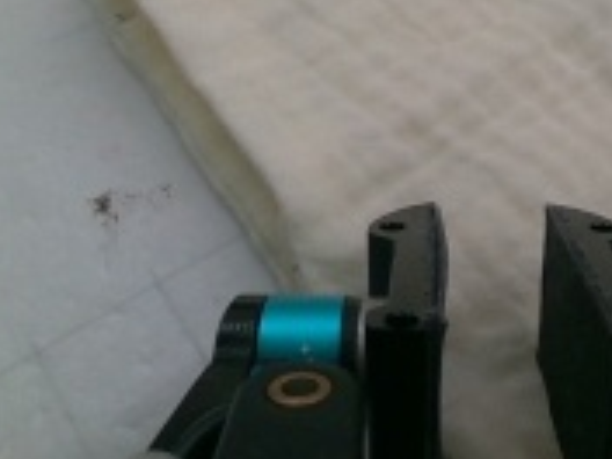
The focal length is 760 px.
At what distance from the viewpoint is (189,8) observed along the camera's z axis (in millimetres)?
139

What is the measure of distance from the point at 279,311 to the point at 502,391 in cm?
3.0

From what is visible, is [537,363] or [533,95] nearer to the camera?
[537,363]

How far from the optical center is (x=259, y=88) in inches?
5.17

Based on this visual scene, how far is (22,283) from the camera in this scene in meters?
0.124

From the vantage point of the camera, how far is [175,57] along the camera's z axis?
0.443 ft

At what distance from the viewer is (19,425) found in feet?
0.369

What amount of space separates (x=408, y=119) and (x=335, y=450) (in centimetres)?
8.0

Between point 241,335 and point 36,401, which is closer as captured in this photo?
point 241,335

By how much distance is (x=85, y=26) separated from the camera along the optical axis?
0.500 feet

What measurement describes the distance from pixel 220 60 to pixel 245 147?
0.74 inches

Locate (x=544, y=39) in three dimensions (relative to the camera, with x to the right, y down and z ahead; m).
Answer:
(0.046, -0.036, 0.140)

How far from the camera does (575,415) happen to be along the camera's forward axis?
0.079 meters

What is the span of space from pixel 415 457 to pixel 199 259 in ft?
0.200

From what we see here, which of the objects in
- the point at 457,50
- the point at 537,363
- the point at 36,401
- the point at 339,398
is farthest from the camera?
the point at 457,50

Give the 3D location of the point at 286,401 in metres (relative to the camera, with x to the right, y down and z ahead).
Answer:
(-0.001, 0.015, 0.068)

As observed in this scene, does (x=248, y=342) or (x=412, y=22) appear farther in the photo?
(x=412, y=22)

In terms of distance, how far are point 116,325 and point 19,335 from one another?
0.014 metres

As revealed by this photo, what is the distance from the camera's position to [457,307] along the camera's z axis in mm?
96

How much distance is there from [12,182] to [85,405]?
0.141ft

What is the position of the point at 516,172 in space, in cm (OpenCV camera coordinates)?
(3.5, -1.0, 12.3)

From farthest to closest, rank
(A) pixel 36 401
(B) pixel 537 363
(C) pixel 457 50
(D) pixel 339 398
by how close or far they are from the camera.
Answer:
(C) pixel 457 50 > (A) pixel 36 401 > (B) pixel 537 363 > (D) pixel 339 398

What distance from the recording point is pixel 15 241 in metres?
0.129
